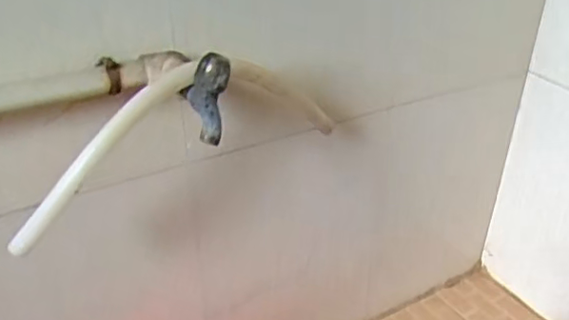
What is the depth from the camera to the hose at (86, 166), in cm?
49.2
